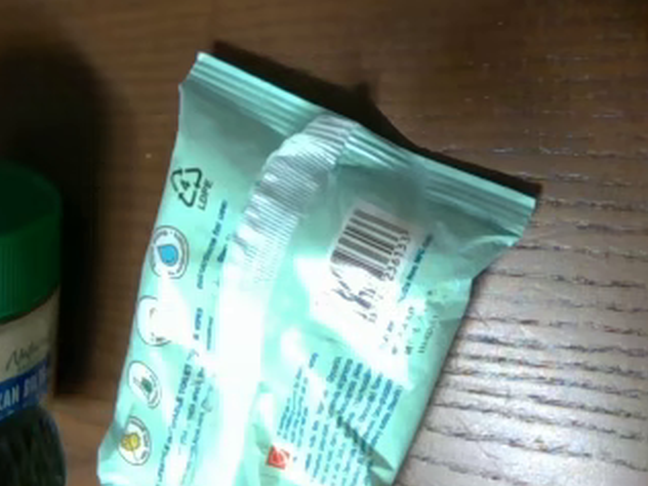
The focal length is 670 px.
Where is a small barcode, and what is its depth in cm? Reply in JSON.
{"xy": [372, 249], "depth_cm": 14.0}
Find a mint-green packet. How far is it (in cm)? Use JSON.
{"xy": [325, 240], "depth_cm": 14.3}
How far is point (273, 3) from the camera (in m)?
0.154
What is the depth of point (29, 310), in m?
0.170
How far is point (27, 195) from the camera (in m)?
0.179
